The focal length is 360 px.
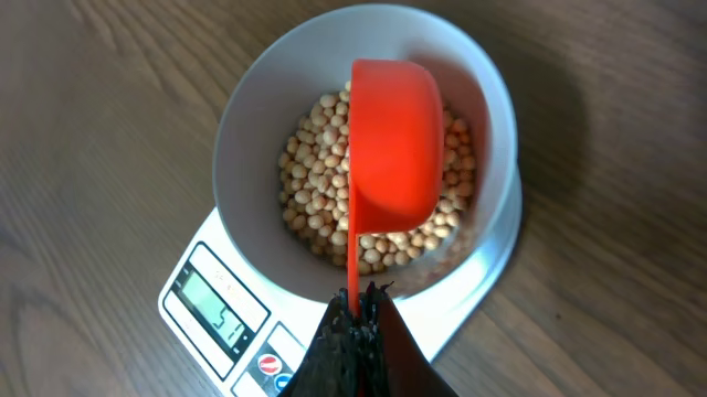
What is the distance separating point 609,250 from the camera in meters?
0.175

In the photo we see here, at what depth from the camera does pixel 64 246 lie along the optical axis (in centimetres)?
29.1

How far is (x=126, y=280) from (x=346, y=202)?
0.202 m

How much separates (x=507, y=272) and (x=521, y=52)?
0.125 meters

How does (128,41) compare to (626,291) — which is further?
(128,41)

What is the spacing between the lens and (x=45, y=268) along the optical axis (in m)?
0.294

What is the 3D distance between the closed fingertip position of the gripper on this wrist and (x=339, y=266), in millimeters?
73

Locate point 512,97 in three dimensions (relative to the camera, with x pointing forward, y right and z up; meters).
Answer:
(0.202, 0.091, 0.056)

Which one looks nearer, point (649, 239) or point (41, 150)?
point (649, 239)

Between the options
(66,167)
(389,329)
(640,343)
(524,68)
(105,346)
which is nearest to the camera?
(389,329)

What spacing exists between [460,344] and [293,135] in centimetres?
14.1

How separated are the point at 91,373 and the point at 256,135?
0.235 meters

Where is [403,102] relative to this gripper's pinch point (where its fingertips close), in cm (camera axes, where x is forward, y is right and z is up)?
(1.5, 1.7, 6.4)

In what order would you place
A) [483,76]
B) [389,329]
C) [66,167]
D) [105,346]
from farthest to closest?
[66,167], [105,346], [483,76], [389,329]

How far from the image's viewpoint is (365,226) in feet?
0.371

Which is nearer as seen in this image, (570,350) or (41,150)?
(570,350)

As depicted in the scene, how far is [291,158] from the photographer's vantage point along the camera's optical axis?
0.601 feet

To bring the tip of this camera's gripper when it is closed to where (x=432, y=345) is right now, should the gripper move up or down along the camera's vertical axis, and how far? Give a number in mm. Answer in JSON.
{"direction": "down", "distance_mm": 37}

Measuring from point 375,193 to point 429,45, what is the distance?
0.074m

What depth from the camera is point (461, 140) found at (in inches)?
6.28

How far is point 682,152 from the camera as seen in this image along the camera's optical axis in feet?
0.567

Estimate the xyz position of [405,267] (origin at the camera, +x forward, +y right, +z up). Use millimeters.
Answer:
(156, 24, -31)

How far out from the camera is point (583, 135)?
0.187 m

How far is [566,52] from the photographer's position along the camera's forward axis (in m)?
0.197

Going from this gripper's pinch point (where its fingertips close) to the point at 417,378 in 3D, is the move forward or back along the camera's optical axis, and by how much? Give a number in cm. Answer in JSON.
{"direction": "back", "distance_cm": 3.9}

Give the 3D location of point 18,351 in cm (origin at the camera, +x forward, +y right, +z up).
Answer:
(28.8, -26.8, -12.5)

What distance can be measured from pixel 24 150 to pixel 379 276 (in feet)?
1.196
